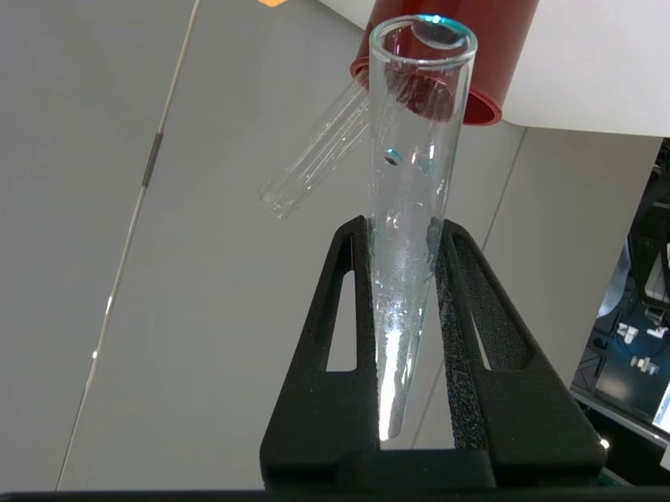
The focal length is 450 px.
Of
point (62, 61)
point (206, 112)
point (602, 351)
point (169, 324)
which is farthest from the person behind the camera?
point (602, 351)

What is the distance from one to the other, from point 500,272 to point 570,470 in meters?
0.604

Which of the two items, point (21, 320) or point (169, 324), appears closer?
point (21, 320)

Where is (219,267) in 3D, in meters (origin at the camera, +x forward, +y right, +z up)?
(0.425, -0.106, -0.015)

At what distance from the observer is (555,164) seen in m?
0.630

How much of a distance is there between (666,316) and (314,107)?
3414mm

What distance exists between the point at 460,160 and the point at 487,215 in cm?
9.6

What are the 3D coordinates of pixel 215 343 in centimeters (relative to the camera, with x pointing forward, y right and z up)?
(44.4, -11.5, -8.9)

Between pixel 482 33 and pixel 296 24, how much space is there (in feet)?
0.812

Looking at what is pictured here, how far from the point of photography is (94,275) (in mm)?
374

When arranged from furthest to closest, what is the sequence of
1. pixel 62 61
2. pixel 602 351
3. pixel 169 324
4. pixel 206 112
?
1. pixel 602 351
2. pixel 169 324
3. pixel 206 112
4. pixel 62 61

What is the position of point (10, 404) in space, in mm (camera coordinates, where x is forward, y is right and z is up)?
(370, -255, -121)

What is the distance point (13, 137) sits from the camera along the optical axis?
1.055 feet

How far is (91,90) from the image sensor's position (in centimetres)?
33.6

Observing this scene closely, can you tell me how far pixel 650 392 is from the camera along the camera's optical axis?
2980 millimetres

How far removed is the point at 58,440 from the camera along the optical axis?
0.397 m

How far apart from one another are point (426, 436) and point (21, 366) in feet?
1.611

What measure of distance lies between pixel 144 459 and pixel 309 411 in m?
0.442

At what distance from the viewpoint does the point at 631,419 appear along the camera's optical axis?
305.1 cm

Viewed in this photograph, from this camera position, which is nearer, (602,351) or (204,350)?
(204,350)

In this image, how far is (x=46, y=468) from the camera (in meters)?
0.398

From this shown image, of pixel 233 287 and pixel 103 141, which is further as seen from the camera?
pixel 233 287

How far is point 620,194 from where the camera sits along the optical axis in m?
0.744
